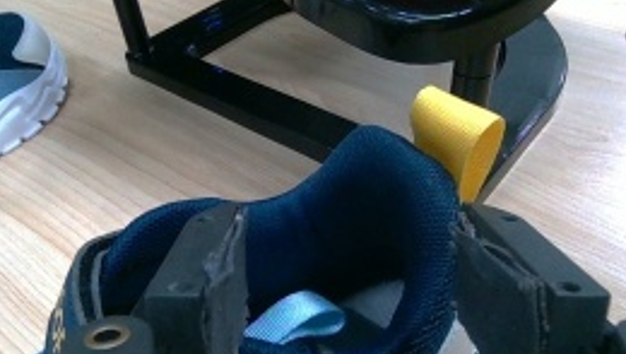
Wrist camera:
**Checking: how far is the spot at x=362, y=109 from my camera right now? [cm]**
About 32.6 cm.

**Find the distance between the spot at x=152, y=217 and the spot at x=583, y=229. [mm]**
roughly 201 mm

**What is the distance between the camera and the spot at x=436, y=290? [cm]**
12.2 cm from the camera.

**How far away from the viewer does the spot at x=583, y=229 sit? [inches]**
About 9.6 in from the camera.

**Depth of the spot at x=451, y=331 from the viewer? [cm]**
Somewhere near 13.4 cm.

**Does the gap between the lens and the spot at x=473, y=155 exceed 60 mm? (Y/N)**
Y

